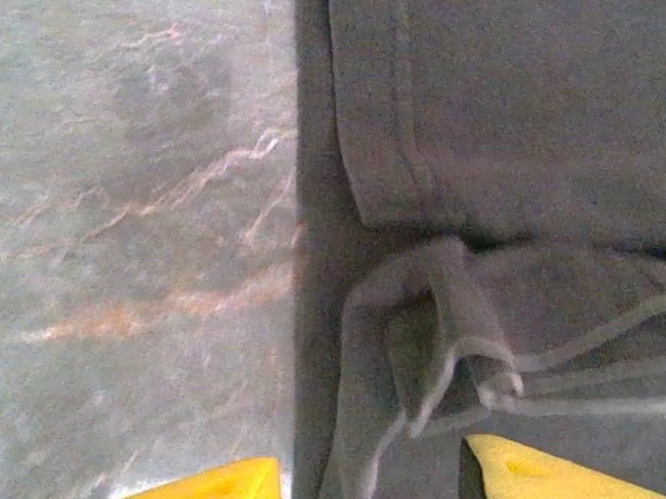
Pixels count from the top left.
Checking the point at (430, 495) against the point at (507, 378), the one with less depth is the point at (507, 378).
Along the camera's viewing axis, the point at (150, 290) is 174 millimeters out.
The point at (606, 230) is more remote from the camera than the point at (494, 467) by 89 millimeters.
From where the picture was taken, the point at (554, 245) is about 162 millimeters away.
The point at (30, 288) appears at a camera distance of 166 millimeters.
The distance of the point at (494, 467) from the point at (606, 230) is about 111 millimeters.
